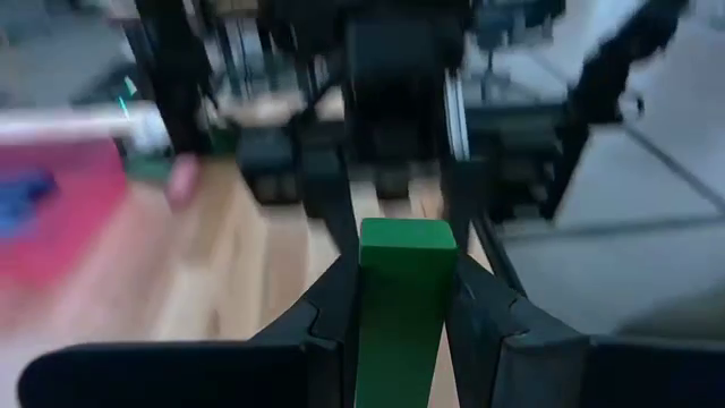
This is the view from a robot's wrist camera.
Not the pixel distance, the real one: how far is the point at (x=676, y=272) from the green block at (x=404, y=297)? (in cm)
Around 173.6 centimeters.
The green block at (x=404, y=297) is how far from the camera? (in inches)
Around 3.9 inches.
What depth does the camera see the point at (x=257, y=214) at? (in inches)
Around 17.2 inches.
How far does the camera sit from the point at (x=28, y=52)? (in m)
Around 3.469 meters.
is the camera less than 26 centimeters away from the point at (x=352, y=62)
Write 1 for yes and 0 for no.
1
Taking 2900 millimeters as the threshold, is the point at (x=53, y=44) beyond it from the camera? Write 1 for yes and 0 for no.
1
